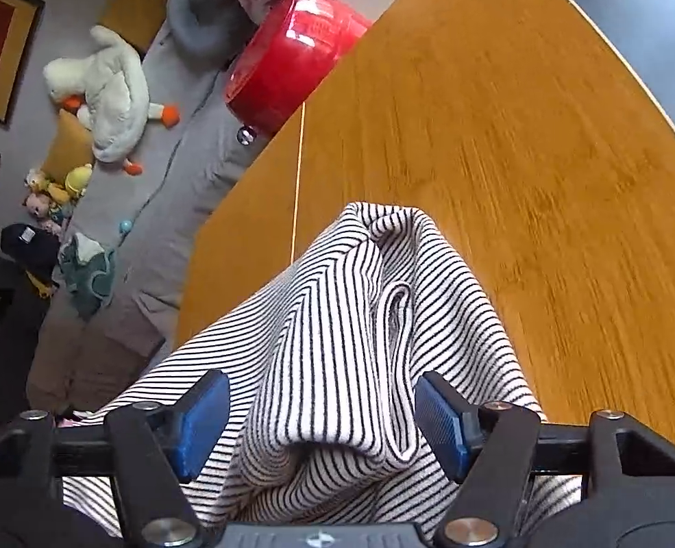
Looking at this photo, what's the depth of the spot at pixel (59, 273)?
235.7 cm.
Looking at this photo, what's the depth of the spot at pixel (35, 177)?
213.9 cm.
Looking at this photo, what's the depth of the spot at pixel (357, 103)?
39.4 cm.
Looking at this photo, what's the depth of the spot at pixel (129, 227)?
201.0 cm.
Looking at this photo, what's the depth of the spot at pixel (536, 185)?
20.4 cm.
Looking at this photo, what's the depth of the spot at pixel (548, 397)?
16.3 cm.
